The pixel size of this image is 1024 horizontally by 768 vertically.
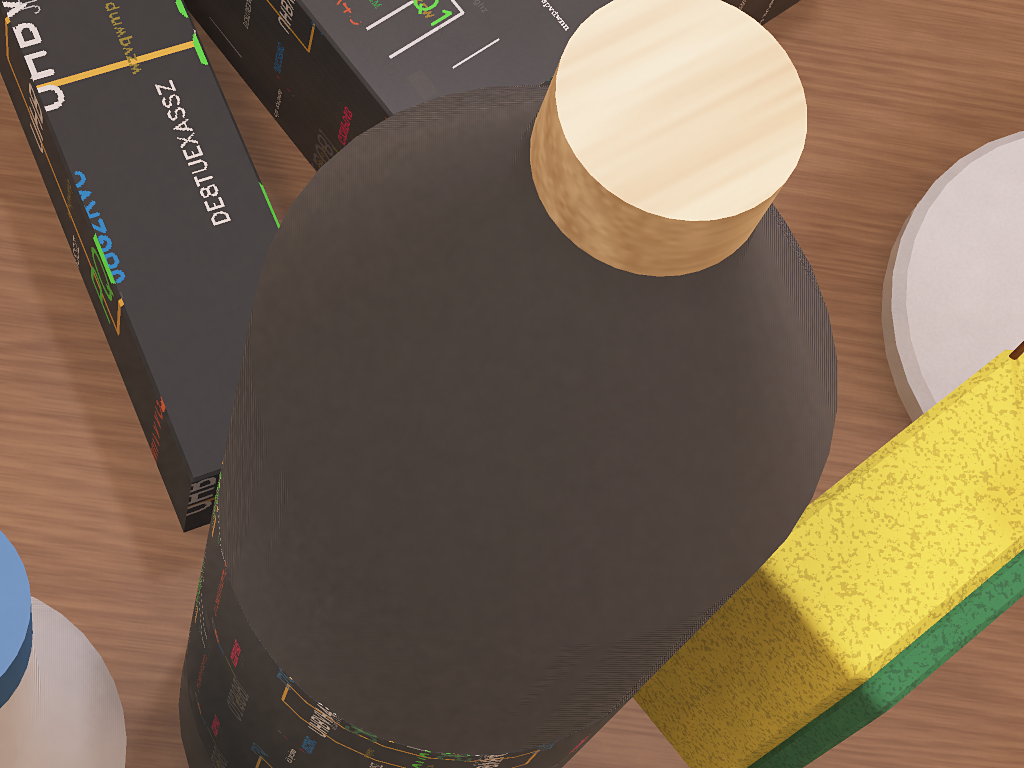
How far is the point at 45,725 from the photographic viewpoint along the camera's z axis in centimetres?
36.2

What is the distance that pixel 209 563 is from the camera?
42.4 centimetres

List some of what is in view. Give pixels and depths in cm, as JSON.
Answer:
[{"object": "bottle", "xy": [515, 409], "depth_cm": 29.4}]

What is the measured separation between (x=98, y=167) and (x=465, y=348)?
0.887ft

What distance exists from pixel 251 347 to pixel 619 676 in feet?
0.255

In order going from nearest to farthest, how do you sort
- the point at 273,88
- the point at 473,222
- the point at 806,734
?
1. the point at 473,222
2. the point at 806,734
3. the point at 273,88

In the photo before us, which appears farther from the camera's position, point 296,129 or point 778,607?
point 296,129

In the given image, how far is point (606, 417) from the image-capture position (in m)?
0.293

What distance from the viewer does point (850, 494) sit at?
1.294ft

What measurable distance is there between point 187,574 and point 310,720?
0.157 m

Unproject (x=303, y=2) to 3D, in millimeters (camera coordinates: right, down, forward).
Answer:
(-50, -91, 543)

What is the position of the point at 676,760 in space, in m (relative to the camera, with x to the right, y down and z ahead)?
(0.040, 0.092, 0.559)

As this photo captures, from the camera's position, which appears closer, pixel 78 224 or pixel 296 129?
pixel 78 224

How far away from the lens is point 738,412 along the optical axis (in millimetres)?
304

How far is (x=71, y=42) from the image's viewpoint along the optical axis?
554mm

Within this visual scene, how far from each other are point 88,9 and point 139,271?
7.0 centimetres

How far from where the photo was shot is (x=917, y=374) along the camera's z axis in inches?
23.38

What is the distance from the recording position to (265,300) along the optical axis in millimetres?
328
